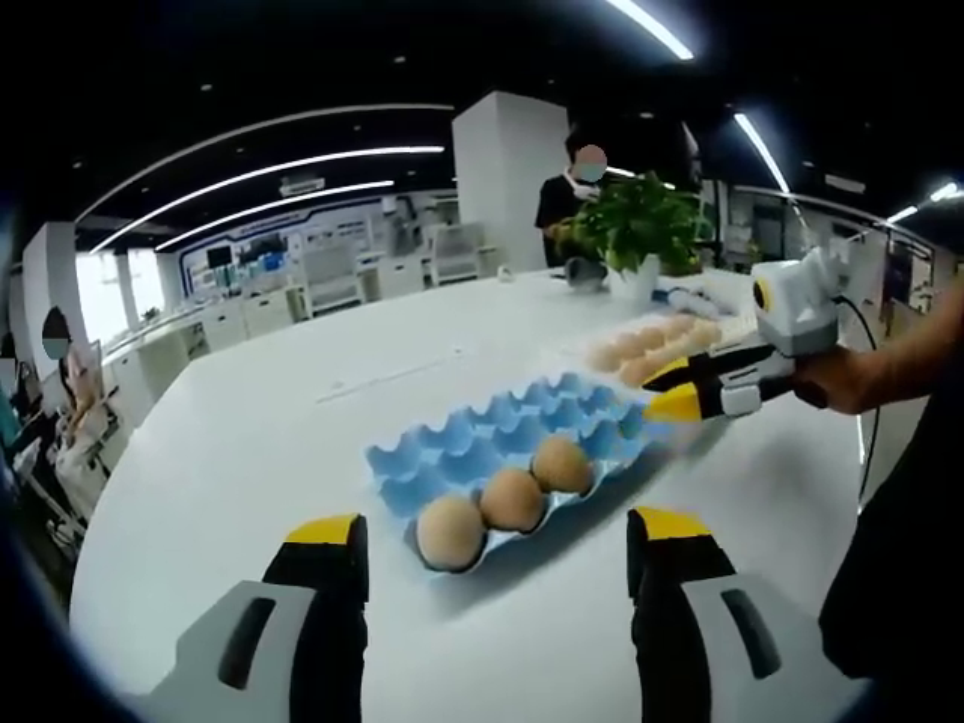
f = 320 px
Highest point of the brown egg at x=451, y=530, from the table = 5.2 cm
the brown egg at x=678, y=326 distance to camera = 42.6 cm
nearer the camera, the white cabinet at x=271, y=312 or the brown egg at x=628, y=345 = the brown egg
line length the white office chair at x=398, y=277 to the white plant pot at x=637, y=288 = 219.1 cm
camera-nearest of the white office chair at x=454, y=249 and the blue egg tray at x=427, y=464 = the blue egg tray
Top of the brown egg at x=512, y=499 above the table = 5.2 cm
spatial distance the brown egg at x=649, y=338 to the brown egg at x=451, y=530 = 36.1 cm
